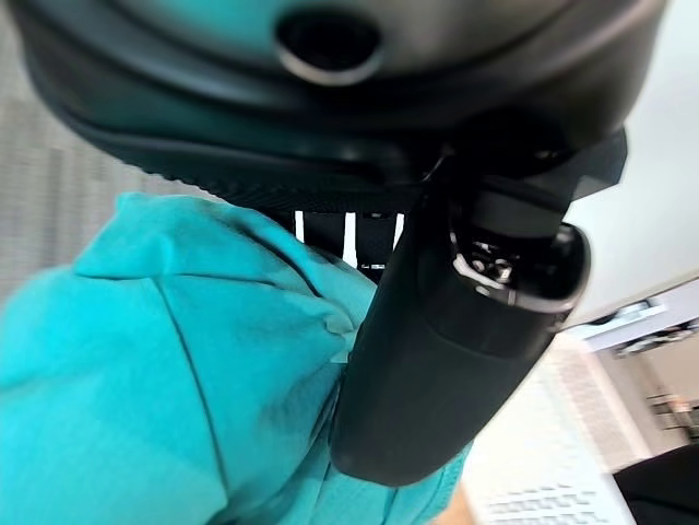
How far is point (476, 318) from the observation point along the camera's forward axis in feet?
0.197

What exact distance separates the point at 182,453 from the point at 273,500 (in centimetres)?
3.0

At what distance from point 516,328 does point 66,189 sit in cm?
77.0

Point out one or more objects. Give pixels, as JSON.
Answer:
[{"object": "teal cloth", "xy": [165, 373]}]

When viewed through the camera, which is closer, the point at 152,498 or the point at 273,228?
the point at 152,498

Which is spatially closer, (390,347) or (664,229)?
(390,347)

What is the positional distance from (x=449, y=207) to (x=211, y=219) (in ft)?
0.226

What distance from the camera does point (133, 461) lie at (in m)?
0.071

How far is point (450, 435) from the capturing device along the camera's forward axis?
0.080 meters

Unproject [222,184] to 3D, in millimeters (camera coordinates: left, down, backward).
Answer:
(27, -17, -63)

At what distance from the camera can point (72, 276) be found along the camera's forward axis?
81mm

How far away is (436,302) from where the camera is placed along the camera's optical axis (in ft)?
0.203

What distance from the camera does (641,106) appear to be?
35.2 centimetres

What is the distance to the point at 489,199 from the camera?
0.061 metres

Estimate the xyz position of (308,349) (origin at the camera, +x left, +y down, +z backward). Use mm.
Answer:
(16, 20, -91)

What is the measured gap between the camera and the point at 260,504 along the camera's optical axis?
8.7cm

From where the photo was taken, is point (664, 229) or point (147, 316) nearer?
point (147, 316)

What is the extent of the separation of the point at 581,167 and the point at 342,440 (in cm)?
8.3
